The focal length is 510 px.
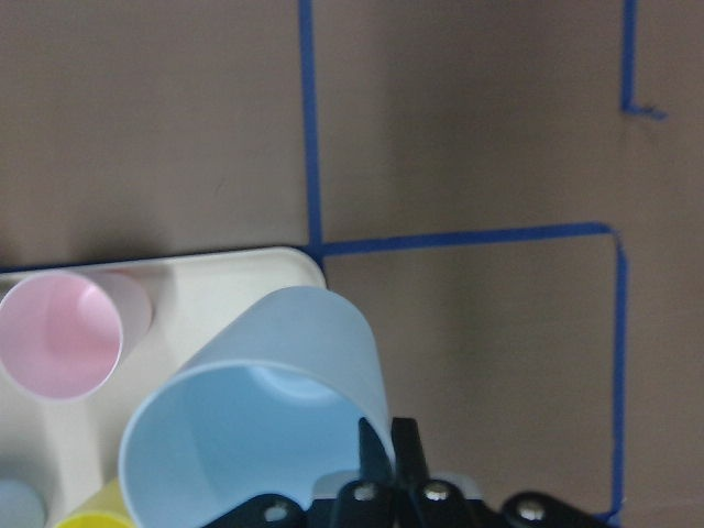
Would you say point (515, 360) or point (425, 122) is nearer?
point (425, 122)

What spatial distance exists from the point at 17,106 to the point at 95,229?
0.099 meters

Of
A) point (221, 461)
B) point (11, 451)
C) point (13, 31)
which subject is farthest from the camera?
point (11, 451)

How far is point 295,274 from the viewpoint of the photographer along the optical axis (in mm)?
373

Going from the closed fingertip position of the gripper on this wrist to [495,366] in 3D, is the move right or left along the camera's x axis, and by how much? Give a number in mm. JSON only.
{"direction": "right", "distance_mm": 95}

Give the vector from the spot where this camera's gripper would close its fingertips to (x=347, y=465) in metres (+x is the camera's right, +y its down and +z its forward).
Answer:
(-0.015, 0.013, 0.020)

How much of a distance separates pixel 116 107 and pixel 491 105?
264 millimetres

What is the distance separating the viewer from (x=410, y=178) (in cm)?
37.0

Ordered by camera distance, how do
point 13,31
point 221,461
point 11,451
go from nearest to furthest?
point 221,461 < point 13,31 < point 11,451

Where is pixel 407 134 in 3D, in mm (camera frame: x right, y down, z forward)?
(38, -94, 365)

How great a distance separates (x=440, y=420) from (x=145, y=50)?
1.128ft

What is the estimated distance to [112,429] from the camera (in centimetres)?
38.3

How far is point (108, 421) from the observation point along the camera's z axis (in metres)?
0.382

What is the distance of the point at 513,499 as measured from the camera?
0.110 meters

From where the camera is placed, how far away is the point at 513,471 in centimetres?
40.3

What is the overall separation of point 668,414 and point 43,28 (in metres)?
0.541

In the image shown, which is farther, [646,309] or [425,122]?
[646,309]

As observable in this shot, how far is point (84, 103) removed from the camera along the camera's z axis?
1.161 ft

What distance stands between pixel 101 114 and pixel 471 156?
0.262 metres

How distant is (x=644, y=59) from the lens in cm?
36.4

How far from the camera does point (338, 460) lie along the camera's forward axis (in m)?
0.184

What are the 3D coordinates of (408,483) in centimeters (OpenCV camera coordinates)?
(1.3, 5.2, 12.2)

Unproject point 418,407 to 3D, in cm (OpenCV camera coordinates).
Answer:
(4.9, 10.9, 39.3)

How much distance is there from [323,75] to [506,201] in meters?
0.160

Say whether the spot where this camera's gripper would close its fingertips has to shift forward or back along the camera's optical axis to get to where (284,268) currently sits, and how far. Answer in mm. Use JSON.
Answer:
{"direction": "forward", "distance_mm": 213}

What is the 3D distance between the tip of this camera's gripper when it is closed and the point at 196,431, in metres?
0.065
